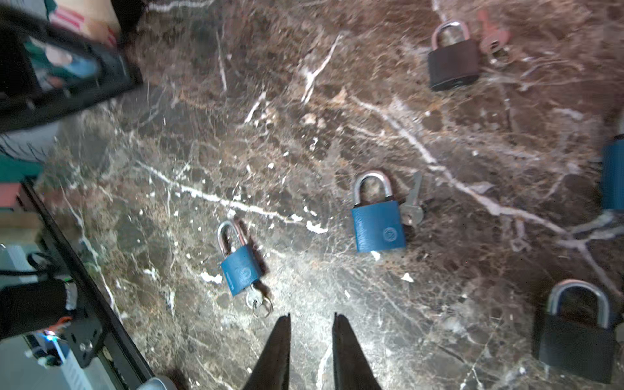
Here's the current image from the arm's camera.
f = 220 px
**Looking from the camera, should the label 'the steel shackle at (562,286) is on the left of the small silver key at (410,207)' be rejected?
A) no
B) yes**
B

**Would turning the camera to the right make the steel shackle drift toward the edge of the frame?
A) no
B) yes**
A

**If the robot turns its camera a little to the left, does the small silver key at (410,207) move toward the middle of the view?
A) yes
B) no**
B

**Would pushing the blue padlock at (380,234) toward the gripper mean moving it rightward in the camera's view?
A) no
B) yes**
A

